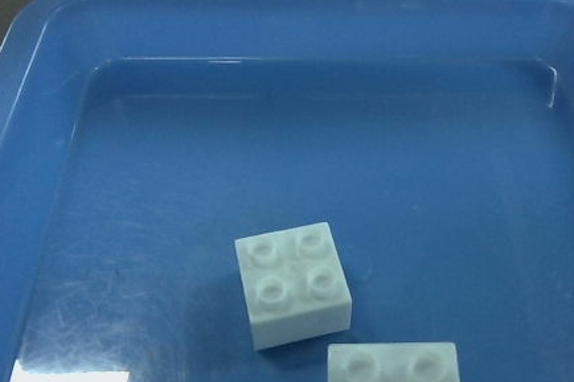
The white block seen at 296,292 is roughly 0.031 meters across.
The distance separating the tray seen at 487,136 and the white block seen at 296,292 is roughly 0.121 meters.
Of the white block seen at 296,292 and the tray, the lower depth value goes to the white block.
